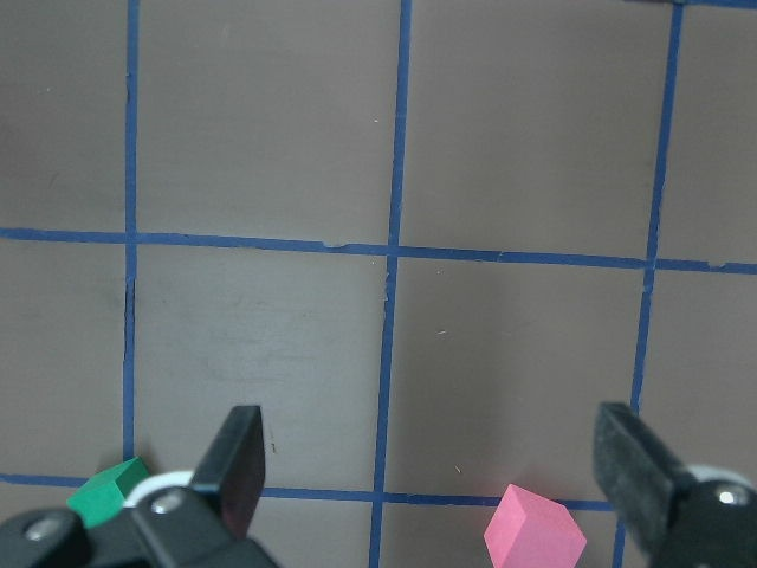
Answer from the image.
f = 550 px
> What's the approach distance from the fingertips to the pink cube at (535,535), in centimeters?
Around 27.2 cm.
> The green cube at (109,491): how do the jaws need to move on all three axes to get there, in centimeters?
25.4 cm left, 20.0 cm down, 26.8 cm forward.
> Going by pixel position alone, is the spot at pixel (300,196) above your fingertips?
Yes.
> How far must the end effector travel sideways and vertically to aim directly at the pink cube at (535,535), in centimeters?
10.8 cm right, 23.8 cm down.
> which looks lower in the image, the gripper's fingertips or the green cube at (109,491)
The green cube at (109,491).
